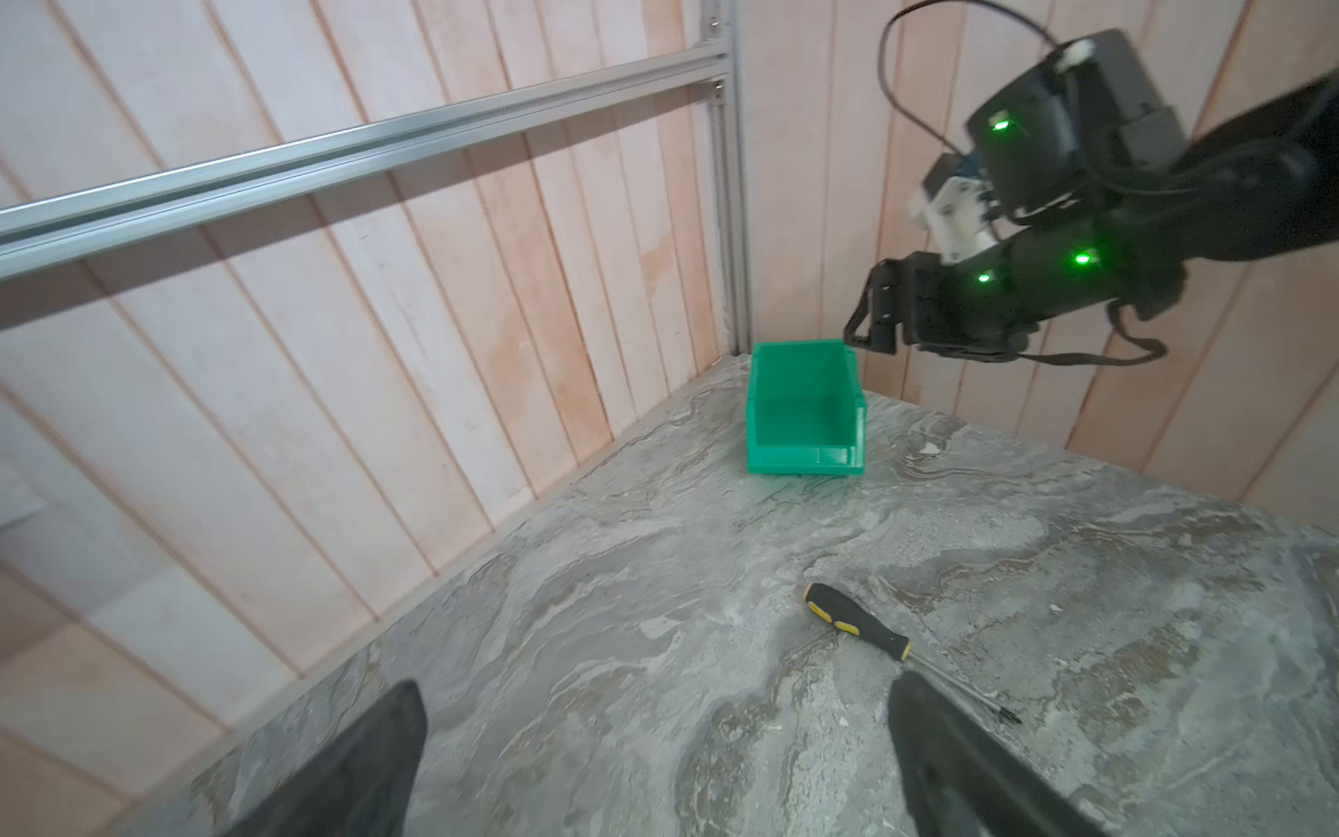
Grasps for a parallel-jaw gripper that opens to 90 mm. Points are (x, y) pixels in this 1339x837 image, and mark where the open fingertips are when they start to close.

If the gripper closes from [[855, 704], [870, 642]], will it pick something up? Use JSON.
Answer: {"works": false, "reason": "finger_hits_object"}

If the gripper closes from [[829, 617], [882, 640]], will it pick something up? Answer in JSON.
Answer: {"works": false, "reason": "too_narrow"}

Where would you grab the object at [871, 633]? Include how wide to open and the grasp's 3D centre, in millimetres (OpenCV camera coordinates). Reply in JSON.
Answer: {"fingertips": [[843, 652], [863, 601]], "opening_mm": 50, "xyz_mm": [162, 154, 389]}

